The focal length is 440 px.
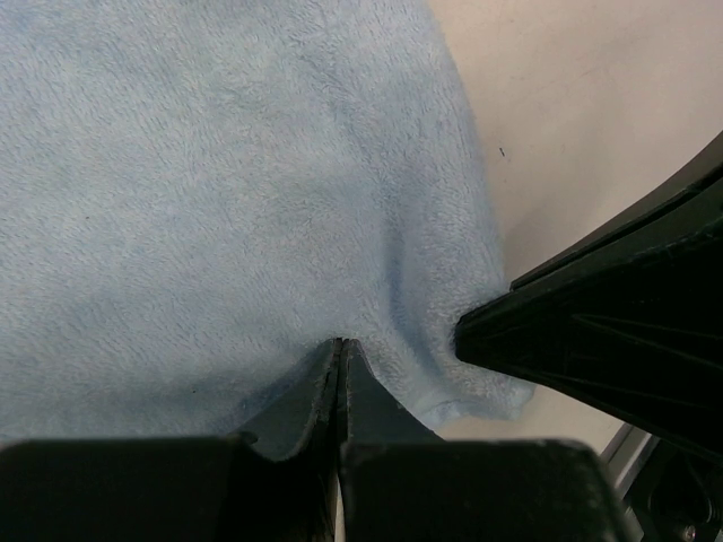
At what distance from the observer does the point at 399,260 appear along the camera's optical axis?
152mm

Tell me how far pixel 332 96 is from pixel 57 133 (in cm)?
7.9

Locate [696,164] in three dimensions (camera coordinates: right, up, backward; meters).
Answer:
(0.077, 0.026, -0.103)

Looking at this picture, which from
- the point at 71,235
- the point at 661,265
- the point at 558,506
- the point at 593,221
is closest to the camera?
the point at 558,506

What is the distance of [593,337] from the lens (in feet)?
0.35

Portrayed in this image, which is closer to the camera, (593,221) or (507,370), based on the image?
(507,370)

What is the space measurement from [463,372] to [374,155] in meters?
0.08

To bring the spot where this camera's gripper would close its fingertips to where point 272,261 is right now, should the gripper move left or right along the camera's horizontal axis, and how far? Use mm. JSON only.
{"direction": "left", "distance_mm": 21}

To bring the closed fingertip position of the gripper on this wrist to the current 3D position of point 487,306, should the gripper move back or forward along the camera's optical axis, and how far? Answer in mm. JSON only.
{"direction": "back", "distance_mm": 22}

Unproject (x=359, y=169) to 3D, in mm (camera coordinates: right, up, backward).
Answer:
(-3, 35, -148)

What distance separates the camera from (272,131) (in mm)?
137

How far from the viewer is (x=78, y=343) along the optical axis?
0.365ft

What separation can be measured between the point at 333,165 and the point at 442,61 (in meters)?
0.05

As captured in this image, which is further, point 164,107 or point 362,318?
point 362,318

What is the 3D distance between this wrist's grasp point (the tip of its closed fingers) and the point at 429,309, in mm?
31

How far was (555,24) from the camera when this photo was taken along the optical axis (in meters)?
0.22

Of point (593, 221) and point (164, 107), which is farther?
point (593, 221)

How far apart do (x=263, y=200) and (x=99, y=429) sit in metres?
0.08

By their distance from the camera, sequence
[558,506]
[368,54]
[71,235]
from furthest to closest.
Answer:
1. [368,54]
2. [71,235]
3. [558,506]

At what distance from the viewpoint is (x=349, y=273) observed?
14.7 centimetres

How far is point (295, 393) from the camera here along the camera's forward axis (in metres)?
0.10

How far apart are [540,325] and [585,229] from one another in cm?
13.6

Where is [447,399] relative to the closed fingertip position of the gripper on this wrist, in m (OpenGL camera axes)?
(0.038, -0.022, -0.016)

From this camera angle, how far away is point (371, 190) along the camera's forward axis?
0.490 ft

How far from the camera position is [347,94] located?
0.472 ft

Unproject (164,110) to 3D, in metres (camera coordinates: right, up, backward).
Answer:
(-0.059, 0.047, -0.125)

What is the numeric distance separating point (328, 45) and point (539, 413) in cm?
17.8
